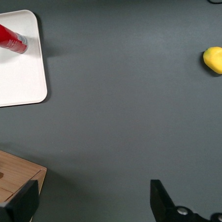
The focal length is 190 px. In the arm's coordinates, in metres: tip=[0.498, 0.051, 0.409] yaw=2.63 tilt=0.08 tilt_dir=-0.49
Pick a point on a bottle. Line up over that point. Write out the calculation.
Bottle: at (0, 37)
Where the gripper would land: (113, 117)
Offset right in the image ≈ -0.250 m
Offset up in the image ≈ 0.207 m
Image right, in the arm's axes = (cos(yaw), sin(yaw)) = (cos(2.63), sin(2.63)) = (-0.872, 0.490)
Image up, in the arm's axes = (-sin(yaw), cos(yaw)) = (-0.490, -0.872)
Move = offset right · image right + offset up · image up = -0.250 · (-0.872, 0.490) + 0.207 · (-0.490, -0.872) = (0.117, -0.303) m
New position = tip + move = (0.498, 0.051) + (0.117, -0.303) = (0.615, -0.252) m
Distance to move = √(0.117² + (-0.303)²) = 0.325 m
Already lined up (within 0.02 m)? 0.325 ≥ 0.02, so no
